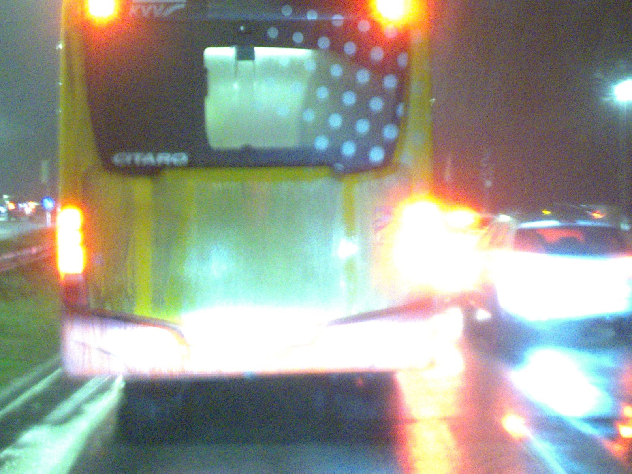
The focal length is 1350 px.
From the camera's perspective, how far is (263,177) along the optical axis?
875 cm

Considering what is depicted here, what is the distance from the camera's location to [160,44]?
8755 mm

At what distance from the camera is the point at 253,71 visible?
8.73m

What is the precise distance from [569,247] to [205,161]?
757 centimetres

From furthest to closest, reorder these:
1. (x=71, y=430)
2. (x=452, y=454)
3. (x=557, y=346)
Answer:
(x=557, y=346), (x=71, y=430), (x=452, y=454)

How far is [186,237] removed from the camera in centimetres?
876

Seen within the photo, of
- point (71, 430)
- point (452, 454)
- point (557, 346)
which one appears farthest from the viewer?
point (557, 346)

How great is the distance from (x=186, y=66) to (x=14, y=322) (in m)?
8.08

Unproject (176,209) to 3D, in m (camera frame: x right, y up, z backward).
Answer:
(-0.90, 0.18, -8.74)

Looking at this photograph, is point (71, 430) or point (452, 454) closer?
point (452, 454)

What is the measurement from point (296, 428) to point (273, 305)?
1.10 metres

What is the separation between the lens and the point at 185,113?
28.8 ft

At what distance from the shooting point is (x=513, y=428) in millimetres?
9445

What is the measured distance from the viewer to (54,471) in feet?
26.7

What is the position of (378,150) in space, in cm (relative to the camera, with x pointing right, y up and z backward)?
(41, 56, -880)

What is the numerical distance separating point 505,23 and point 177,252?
44102mm

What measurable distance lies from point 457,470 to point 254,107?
2.63 meters

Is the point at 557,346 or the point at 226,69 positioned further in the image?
the point at 557,346

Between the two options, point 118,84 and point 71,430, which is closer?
point 118,84

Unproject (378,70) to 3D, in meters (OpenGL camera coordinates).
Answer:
(0.41, 1.08, -8.80)

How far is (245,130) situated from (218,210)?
54cm

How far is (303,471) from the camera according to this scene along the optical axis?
8.15m

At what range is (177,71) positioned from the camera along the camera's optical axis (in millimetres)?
8759
